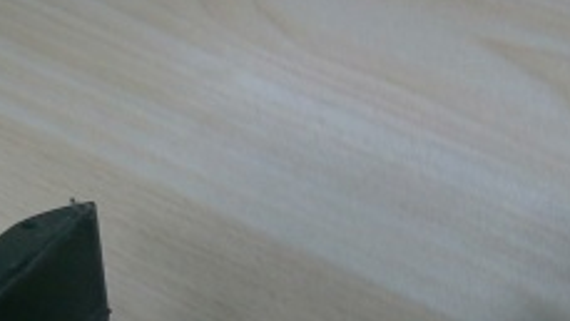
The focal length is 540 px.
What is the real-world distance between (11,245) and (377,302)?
6.9cm

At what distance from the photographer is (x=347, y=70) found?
0.445 feet

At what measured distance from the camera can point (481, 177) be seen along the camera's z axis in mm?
120

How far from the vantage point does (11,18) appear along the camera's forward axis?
0.509 feet

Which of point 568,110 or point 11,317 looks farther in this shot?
point 568,110

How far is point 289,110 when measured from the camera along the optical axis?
133 mm

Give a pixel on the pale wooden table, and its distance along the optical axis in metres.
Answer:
(374, 73), 0.134 metres

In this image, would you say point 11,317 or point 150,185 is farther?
point 150,185

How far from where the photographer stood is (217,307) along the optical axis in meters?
0.112

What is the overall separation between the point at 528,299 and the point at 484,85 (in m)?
0.053

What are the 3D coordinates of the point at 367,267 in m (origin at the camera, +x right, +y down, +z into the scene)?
(0.018, 0.023, 0.113)

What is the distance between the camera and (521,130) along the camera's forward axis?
4.91 inches

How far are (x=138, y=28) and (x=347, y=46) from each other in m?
0.057

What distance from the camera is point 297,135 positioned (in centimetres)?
13.0

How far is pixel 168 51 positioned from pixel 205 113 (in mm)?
23

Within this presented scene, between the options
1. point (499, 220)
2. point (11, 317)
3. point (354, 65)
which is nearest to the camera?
point (11, 317)

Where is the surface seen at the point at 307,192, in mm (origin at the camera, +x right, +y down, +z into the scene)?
(5, 7, 123)

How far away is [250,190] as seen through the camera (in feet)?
0.408
